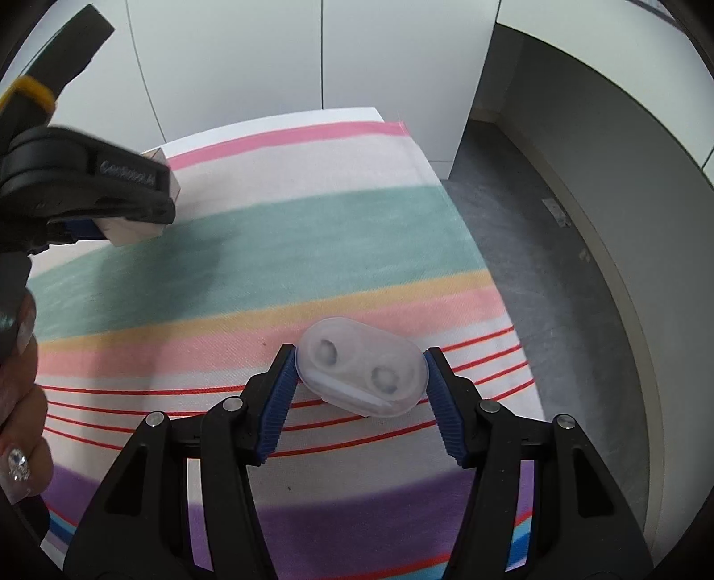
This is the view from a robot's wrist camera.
Is the spot at pixel (209, 257) or the spot at pixel (282, 83) the nearer one?
(a) the spot at pixel (282, 83)
(b) the spot at pixel (209, 257)
(b) the spot at pixel (209, 257)
Camera-to-spot at pixel (203, 145) range?
(a) 24.1 centimeters
(b) 38.8 centimeters
(a) 24.1 centimeters
Find out if the spot at pixel (360, 193) is farther than 9 centimeters from the camera
(a) Yes
(b) No
(a) Yes
Which is farther away in this picture, the spot at pixel (549, 258) or the spot at pixel (550, 386)?
(a) the spot at pixel (549, 258)
(b) the spot at pixel (550, 386)
(a) the spot at pixel (549, 258)
